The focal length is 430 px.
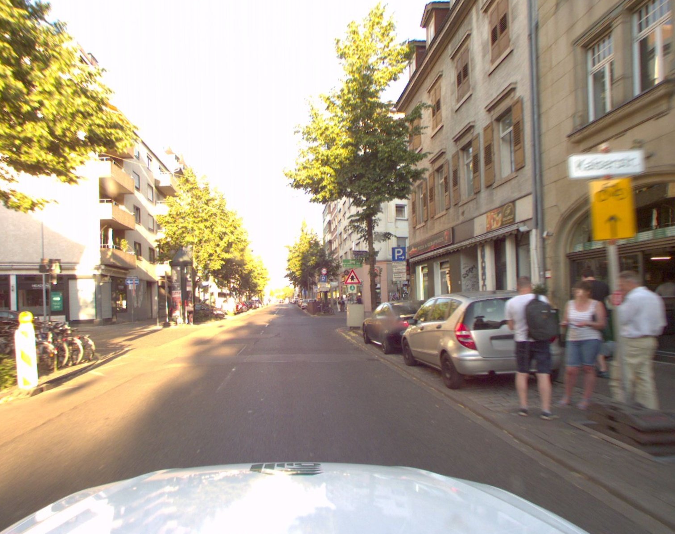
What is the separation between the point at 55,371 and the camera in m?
9.30

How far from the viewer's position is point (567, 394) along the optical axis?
6.30 metres

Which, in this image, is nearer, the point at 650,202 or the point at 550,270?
the point at 550,270

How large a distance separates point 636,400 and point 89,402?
7.46 meters

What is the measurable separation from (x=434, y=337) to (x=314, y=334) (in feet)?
37.8

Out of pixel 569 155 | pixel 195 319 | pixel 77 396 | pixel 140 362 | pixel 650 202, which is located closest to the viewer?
pixel 569 155

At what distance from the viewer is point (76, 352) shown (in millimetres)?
11469

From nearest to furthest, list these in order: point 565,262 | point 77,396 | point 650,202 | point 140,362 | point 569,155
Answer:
point 569,155
point 77,396
point 140,362
point 565,262
point 650,202

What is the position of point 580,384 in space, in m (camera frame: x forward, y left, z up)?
(7.32, -3.77, -1.86)

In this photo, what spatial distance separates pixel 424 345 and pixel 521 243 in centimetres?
746

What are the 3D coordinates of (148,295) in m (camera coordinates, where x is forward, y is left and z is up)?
(38.58, 17.91, -2.61)

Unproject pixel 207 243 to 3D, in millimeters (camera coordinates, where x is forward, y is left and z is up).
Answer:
(32020, 9999, 1750)

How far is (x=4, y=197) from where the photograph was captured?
9.78m

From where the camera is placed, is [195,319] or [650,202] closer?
[650,202]

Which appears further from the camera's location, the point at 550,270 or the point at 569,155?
the point at 550,270

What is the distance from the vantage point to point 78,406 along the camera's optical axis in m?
6.11

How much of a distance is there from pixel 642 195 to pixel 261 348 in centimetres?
1144

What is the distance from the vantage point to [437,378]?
8296 mm

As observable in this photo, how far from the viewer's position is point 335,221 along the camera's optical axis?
61857mm

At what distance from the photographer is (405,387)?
764 cm

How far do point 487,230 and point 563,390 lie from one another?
9.54 metres

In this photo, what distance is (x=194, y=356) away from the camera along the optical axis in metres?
11.4

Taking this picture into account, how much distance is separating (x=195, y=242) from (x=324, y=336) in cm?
1910
